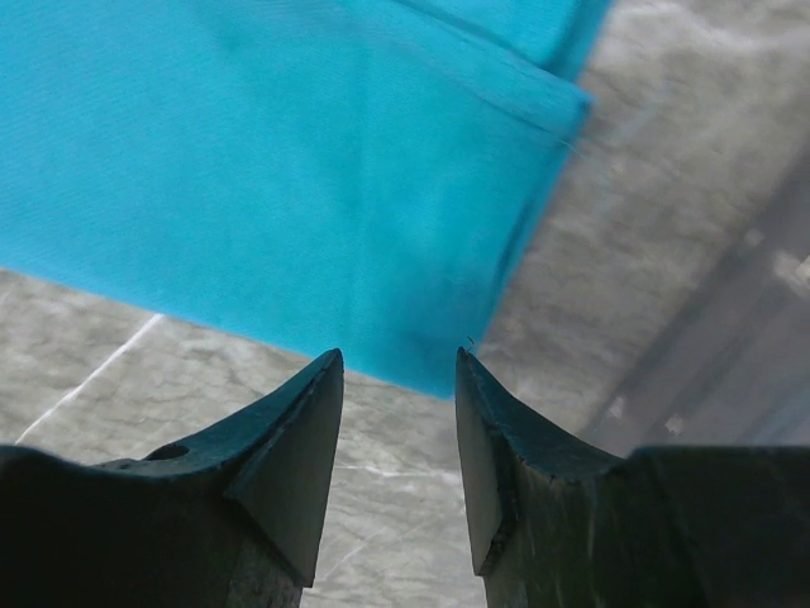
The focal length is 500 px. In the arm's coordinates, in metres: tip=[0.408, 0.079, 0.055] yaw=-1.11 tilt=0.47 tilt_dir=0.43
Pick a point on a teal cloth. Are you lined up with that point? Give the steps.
Teal cloth: pixel (305, 176)
Where the gripper would land: (400, 309)
Gap right in the image ≈ -0.031 m
Gap up in the image ≈ 0.049 m
Image right, in the arm's axes = (cos(yaw), sin(yaw)) = (cos(-1.11), sin(-1.11)) = (0.445, -0.896)
Image up, in the arm's axes = (-sin(yaw), cos(yaw)) = (0.896, 0.445)
Move = gap right × image right + gap up × image up = -0.031 × (0.445, -0.896) + 0.049 × (0.896, 0.445) = (0.030, 0.050) m
Goal = tip + move = (0.408, 0.079) + (0.030, 0.050) = (0.438, 0.129) m
Length of the move = √(0.030² + 0.050²) = 0.058 m
Lined up (within 0.02 m)? 0.058 ≥ 0.02, so no
